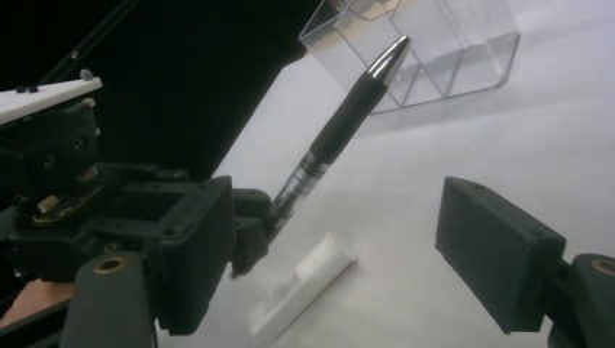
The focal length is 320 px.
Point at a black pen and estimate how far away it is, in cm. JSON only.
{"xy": [370, 87], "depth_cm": 11.4}
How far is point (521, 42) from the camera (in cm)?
23.0
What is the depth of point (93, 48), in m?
1.066
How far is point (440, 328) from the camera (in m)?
0.156
